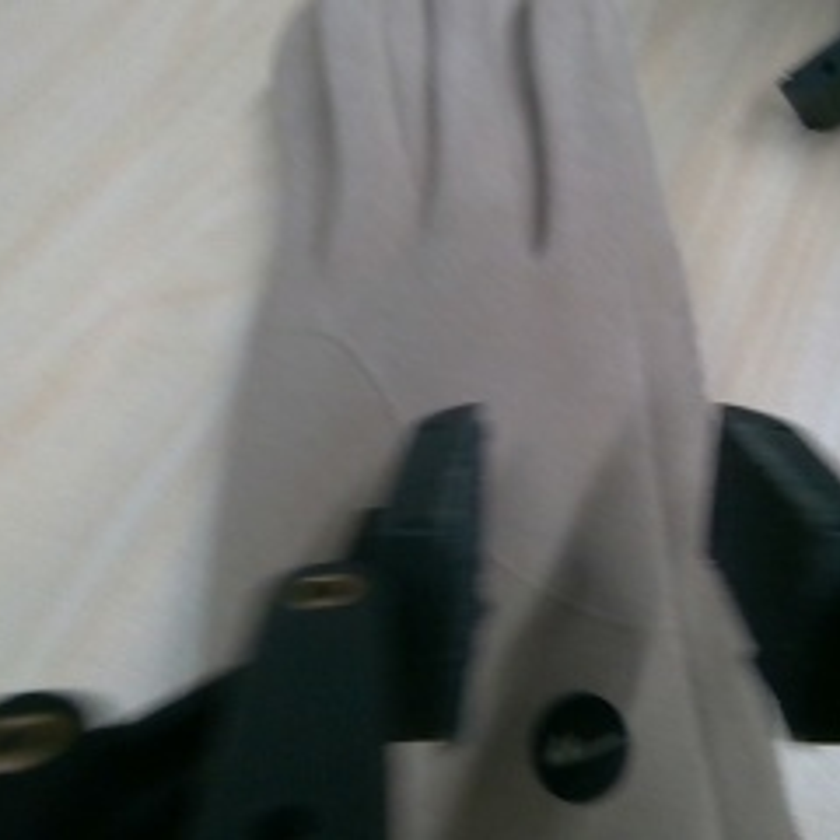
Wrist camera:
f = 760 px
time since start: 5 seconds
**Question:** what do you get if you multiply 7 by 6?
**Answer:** 7 times 6 is 42.

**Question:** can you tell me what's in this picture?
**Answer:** a greyish-beige glove with a round black badge lies flat beneath the black jaws of a gripper, with part of another dark object at the upper right.

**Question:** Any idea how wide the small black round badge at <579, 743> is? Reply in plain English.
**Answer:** I'd say 0.6 in.

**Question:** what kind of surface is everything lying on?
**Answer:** a pale, wood-look surface

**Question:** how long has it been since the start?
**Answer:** 5 seconds

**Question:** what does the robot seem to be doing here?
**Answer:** it looks like the gripper is reaching down over a glove, maybe to pick it up.

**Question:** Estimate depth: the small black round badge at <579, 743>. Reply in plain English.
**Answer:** Close to 4.8 in.

